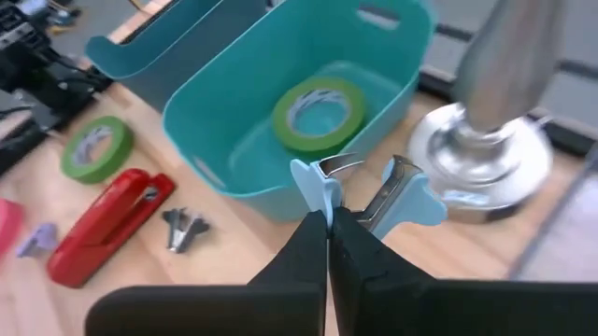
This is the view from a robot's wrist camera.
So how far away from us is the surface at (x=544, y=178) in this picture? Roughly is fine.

About 30 cm.

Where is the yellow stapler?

The stapler is red, not yellow; it's on the left

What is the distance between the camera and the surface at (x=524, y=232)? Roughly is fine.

About 28 cm.

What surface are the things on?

A light wooden tabletop

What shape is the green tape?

A round ring

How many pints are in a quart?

Two pints

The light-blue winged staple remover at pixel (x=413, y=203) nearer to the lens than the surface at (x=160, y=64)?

Yes.

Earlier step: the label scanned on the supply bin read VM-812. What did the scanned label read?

VM-812

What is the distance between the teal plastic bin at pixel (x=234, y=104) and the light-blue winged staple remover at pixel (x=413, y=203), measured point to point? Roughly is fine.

About 31 cm.

